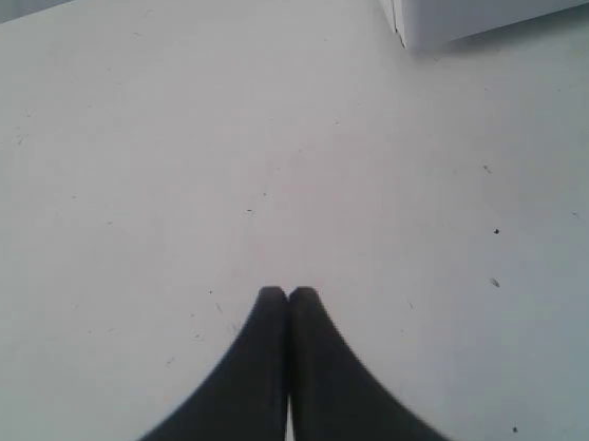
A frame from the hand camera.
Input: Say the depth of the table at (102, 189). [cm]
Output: 40.7 centimetres
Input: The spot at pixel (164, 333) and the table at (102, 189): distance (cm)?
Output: 16.2 centimetres
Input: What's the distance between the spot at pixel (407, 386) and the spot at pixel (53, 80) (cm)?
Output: 48.5 centimetres
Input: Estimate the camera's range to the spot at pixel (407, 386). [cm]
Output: 24.3 centimetres
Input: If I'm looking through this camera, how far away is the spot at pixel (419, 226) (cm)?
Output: 30.9 centimetres
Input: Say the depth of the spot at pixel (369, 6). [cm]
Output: 49.4 centimetres
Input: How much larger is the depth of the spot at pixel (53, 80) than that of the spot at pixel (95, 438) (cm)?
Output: 28.1 centimetres
